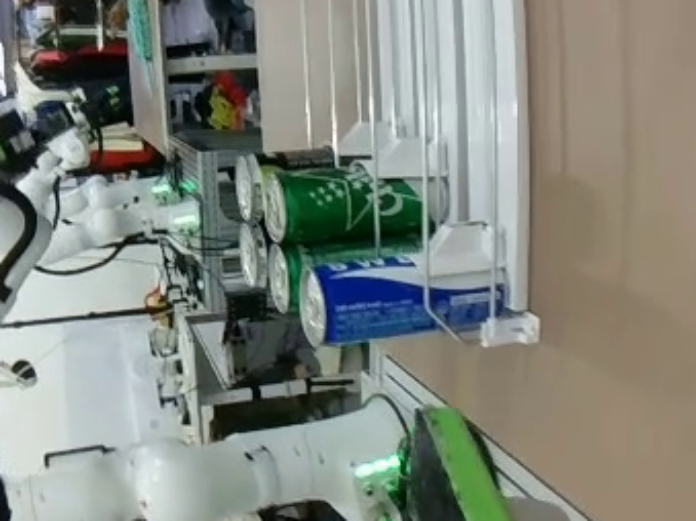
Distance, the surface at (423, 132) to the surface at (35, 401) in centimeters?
393.5cm.
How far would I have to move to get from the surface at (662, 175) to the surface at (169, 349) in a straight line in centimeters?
291.2cm.
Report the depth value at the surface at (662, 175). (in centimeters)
36.1cm.
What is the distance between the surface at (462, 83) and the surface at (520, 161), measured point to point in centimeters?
8.6cm.
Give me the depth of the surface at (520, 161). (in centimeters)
47.5cm.
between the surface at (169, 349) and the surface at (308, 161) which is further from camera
The surface at (169, 349).
